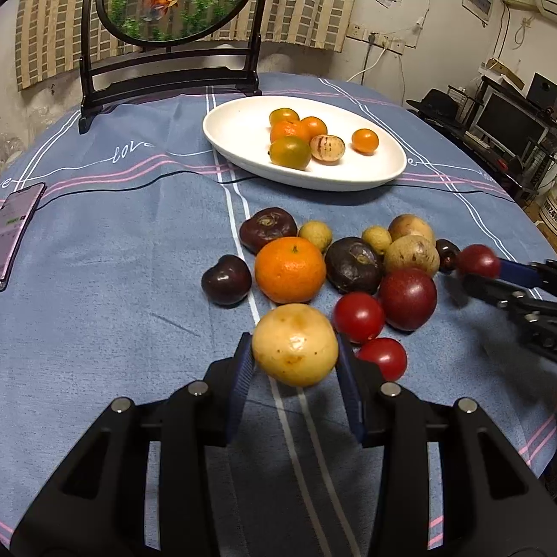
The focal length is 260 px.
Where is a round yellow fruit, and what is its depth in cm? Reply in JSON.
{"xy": [295, 345], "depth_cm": 9.5}
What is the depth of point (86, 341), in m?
0.125
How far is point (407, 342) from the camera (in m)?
0.162
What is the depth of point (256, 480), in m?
0.100
